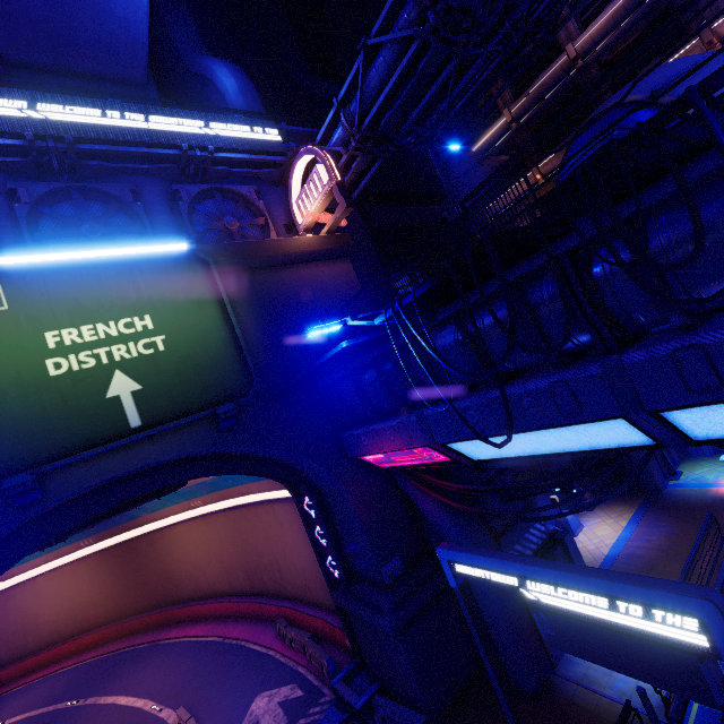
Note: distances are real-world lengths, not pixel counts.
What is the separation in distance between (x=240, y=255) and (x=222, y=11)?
42.1 m

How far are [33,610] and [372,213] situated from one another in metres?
46.1

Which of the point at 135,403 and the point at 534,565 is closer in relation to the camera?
the point at 534,565

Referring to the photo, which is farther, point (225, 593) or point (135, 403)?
point (225, 593)

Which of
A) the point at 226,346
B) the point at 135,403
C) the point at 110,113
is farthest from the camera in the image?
the point at 110,113

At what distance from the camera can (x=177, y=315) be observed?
11.7 metres

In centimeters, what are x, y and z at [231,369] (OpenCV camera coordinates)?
(-437, 25, 1211)

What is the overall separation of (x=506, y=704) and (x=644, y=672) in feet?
14.6

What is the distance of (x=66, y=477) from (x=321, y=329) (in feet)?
28.2

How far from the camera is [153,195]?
16234 millimetres

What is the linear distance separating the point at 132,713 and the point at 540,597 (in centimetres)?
2637

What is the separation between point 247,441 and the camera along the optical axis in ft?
40.5

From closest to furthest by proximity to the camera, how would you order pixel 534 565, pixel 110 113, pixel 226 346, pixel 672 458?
pixel 534 565 → pixel 226 346 → pixel 110 113 → pixel 672 458

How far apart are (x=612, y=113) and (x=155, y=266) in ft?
54.5

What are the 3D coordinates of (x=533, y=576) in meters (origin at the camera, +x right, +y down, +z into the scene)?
(3.20, 4.01, 6.77)

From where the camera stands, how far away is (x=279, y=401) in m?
13.3

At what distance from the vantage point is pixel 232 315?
12.5 m

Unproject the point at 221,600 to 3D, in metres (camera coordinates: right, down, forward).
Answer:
(-10.69, 18.07, 27.47)

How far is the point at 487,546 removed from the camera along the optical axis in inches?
507

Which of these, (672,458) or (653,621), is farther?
(672,458)

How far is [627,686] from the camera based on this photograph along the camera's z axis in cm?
1116

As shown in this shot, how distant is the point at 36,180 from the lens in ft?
46.1

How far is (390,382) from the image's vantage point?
35.9 ft
